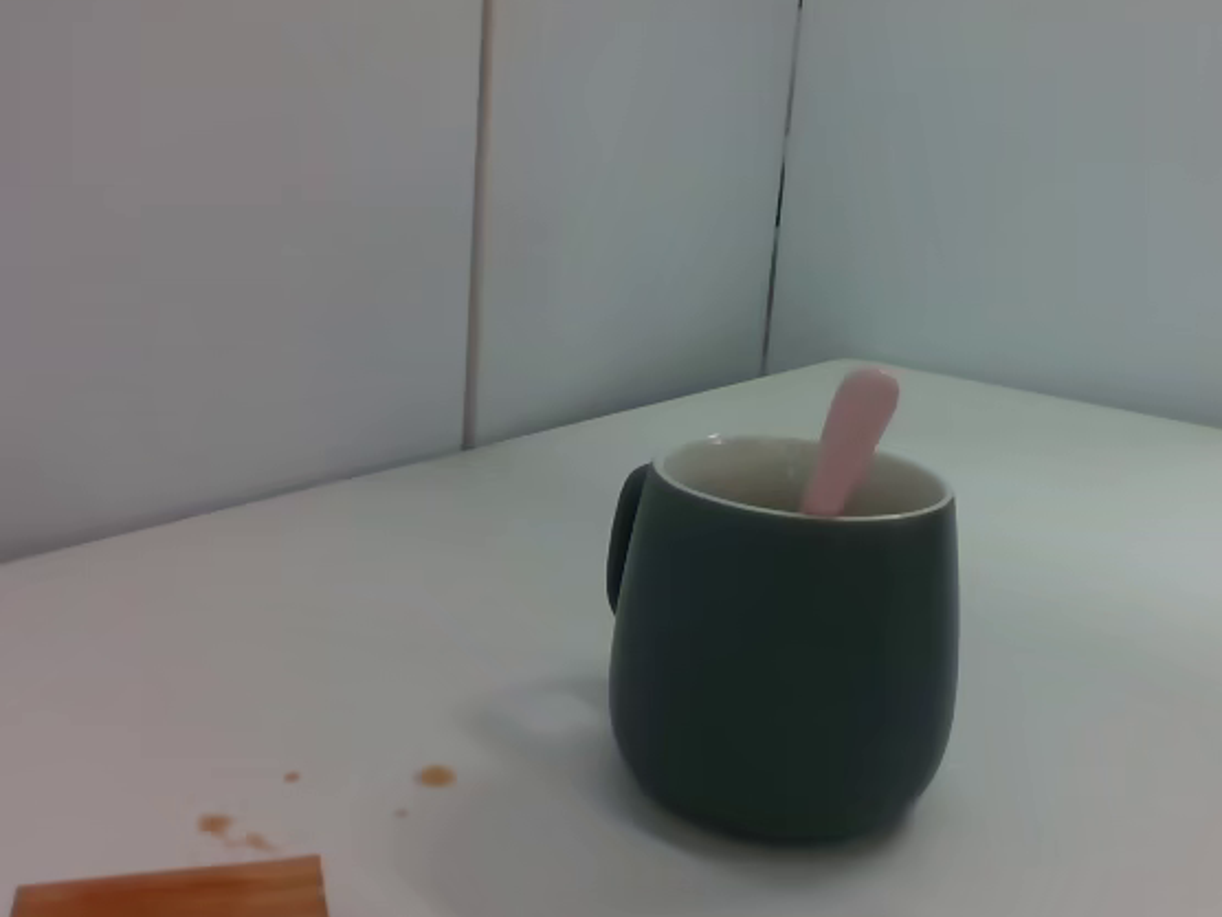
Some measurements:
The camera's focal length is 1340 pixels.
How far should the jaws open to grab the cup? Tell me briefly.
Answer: About 9.0 centimeters across.
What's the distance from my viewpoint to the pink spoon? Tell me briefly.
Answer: Somewhere near 36.9 centimeters.
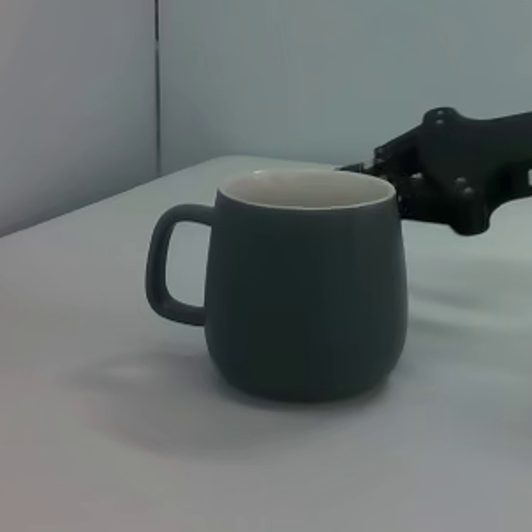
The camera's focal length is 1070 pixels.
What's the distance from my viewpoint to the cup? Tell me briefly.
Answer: Somewhere near 45.4 centimeters.
